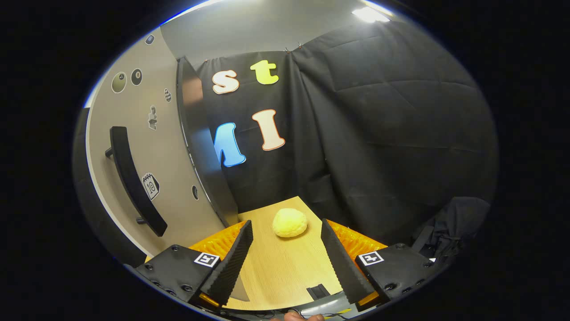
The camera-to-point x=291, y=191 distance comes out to 40.7 centimeters.
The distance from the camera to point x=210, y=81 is 28.9 centimeters.
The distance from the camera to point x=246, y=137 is 35.0 centimeters.
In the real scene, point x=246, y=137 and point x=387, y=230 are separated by 49.1 centimeters, point to point.
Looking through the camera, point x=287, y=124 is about 37.8 centimeters away.
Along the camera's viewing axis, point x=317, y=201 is 42.3 centimeters out.
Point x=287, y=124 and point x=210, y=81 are 26.8 centimeters apart.
